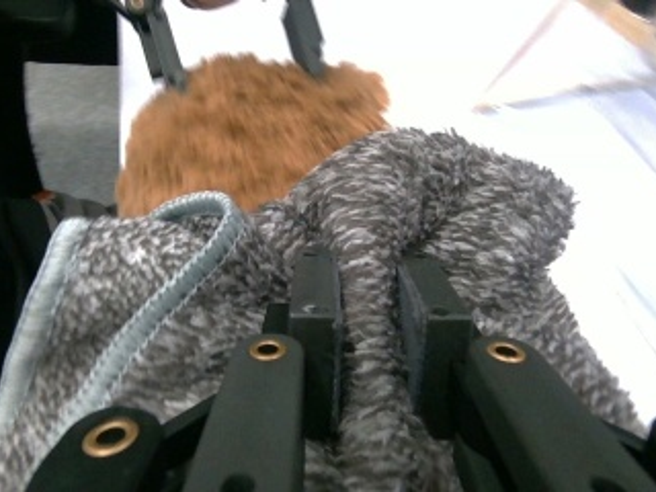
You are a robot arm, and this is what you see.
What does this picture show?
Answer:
It shows a gripper's black fingers around a fold of fluffy grey cloth, with a furry brown item and another gripper behind it on a white surface.
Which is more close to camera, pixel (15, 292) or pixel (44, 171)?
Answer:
When pixel (15, 292) and pixel (44, 171) are compared by distance to the camera, the closer is pixel (15, 292).
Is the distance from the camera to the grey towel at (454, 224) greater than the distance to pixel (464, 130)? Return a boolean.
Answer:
False
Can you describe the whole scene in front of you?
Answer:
My black gripper fingers are on either side of a fold in a fluffy grey cloth with a light blue-grey trimmed edge. Behind it is a furry brown item, with another pair of dark gripper fingers at it. They are on a white surface, and a grey floor area shows at the left.
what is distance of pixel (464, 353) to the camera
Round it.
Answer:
Judging by eye, pixel (464, 353) is 8cm from the camera.
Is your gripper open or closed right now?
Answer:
Partly open, around a fold of cloth.
